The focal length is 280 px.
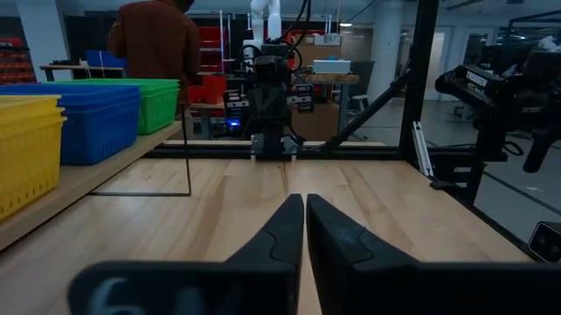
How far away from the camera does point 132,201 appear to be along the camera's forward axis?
52.8 centimetres

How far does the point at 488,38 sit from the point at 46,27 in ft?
22.572

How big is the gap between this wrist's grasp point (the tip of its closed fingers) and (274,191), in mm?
475

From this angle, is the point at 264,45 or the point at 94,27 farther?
the point at 94,27

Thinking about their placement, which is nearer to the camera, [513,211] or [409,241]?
[409,241]

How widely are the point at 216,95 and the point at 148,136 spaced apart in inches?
76.57

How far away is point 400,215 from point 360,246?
477 millimetres

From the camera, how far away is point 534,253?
15.21 inches

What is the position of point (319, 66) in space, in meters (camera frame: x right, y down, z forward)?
(0.308, -0.785, 2.357)

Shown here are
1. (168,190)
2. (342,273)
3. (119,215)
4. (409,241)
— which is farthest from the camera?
(168,190)

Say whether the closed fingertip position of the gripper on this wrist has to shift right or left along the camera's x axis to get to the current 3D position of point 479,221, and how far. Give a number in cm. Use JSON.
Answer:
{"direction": "right", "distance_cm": 32.7}

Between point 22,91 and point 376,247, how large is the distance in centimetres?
44.6

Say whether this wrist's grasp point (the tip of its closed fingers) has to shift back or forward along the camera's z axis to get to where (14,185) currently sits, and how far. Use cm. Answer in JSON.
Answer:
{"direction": "forward", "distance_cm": 8.5}

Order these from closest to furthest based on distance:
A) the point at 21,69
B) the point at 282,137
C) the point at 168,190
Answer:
the point at 168,190 → the point at 282,137 → the point at 21,69

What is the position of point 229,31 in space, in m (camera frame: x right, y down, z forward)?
(-0.826, -1.998, 4.390)

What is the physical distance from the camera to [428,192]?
59.0 centimetres

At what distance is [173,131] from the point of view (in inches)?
18.60

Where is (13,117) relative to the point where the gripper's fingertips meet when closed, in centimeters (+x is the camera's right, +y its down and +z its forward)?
(-18.4, -4.7, 7.2)

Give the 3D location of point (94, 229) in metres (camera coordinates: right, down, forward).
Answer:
(-0.293, 0.108, 0.438)

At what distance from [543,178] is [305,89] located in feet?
12.063

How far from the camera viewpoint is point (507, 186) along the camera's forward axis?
8.900 ft

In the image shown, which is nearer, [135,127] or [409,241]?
[135,127]

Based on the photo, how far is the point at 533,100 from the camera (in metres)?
0.651

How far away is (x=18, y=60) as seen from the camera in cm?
383.0

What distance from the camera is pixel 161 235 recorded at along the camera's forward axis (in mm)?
427

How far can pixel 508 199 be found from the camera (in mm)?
2561

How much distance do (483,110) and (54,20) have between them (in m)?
5.467
